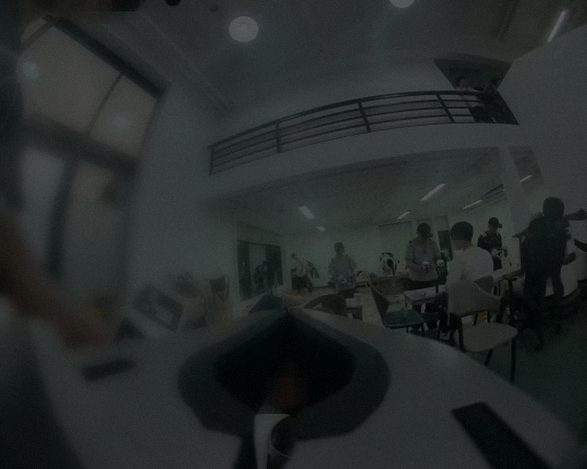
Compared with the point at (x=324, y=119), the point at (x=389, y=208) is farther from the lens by 2.97m.
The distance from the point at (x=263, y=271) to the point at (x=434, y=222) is 8.00m.
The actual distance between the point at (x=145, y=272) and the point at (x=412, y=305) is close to 3.82m.
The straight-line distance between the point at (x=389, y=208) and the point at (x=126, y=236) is 7.19m.
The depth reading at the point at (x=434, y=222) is 6.95m.
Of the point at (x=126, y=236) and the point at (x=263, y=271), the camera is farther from the point at (x=263, y=271).
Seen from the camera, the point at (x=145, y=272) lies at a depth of 2.10m.
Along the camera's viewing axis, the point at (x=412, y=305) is 2.00m out.
